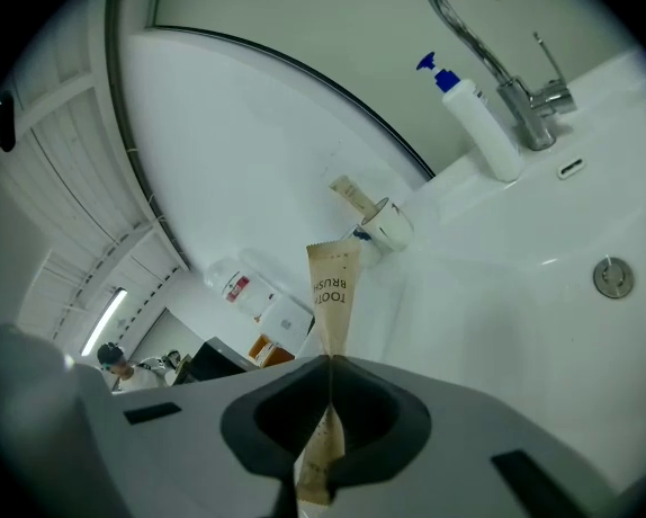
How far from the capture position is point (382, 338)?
0.206 meters

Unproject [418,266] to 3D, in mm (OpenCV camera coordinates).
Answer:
(161, 11, 264)

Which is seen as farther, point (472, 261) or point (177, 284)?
point (177, 284)

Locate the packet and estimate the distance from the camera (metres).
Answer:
(329, 293), 0.118 metres

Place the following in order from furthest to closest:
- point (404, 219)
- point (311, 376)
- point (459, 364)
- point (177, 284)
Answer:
point (177, 284), point (404, 219), point (459, 364), point (311, 376)

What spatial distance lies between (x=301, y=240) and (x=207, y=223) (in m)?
0.812

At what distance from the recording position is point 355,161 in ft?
1.149

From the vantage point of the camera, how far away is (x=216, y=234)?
3.528 ft

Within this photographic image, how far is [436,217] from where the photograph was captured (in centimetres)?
27.3

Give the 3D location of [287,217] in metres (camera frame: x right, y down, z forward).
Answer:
(-0.127, -0.147, 0.600)

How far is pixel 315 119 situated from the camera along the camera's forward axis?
0.323m

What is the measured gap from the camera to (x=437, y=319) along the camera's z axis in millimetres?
199

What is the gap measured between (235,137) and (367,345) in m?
0.653

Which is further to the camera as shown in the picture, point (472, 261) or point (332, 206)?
point (332, 206)

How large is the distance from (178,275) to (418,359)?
4.322m

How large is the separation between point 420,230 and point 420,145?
0.262 meters

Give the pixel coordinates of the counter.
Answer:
[507, 331]

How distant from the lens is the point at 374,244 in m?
0.373

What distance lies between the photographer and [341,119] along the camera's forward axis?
1.021ft
